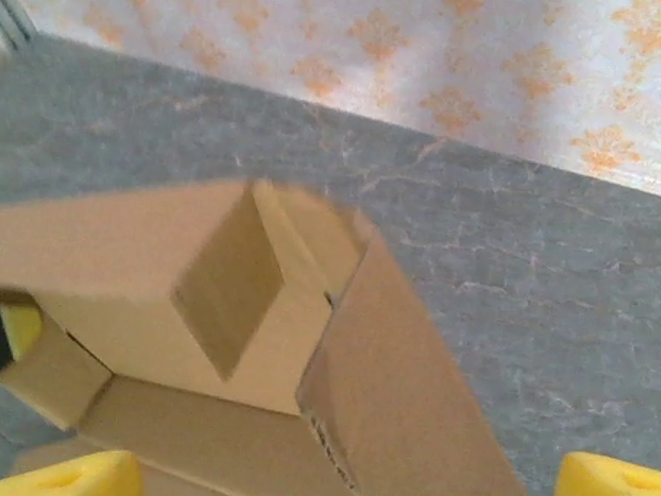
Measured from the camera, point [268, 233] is 7.1 inches away.
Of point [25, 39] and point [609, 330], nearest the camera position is point [609, 330].
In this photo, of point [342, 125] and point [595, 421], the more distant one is point [342, 125].
